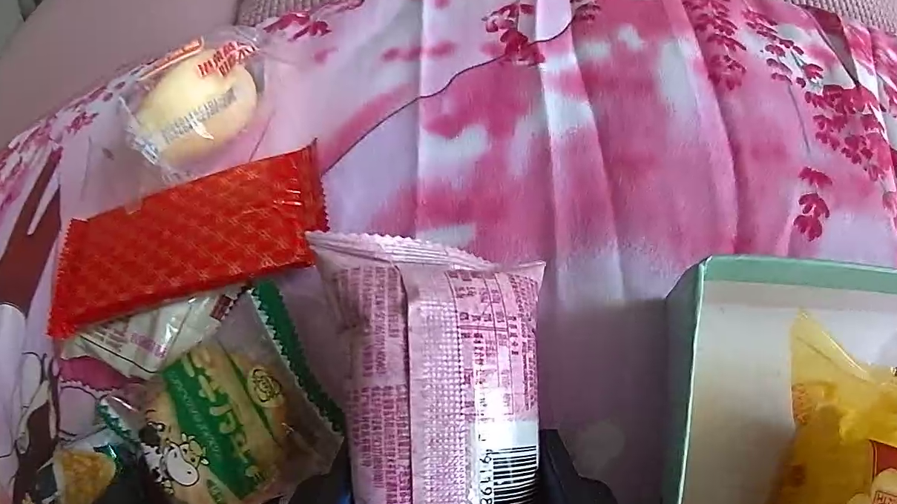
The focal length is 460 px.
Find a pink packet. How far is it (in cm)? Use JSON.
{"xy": [437, 324], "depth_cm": 9.6}
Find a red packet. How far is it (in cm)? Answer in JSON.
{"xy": [226, 227], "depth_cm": 14.4}
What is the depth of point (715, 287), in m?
0.108
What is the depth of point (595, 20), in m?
0.163
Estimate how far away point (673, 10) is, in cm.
15.8
